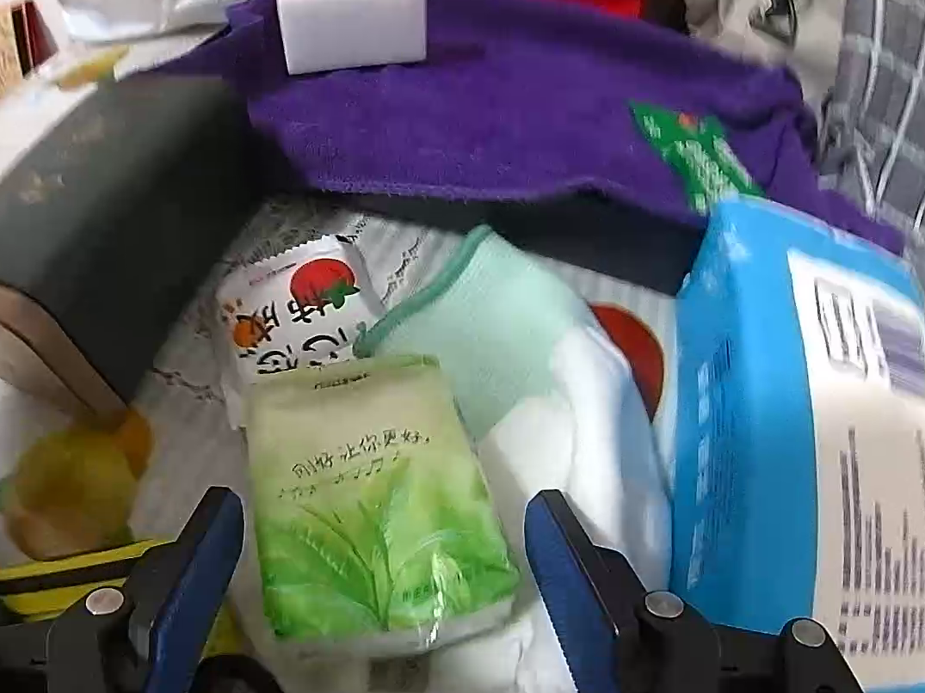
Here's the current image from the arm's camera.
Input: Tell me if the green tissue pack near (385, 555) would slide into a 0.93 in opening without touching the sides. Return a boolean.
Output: False
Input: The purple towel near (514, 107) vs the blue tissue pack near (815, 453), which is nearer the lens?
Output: The blue tissue pack.
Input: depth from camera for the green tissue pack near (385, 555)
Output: 3.9 in.
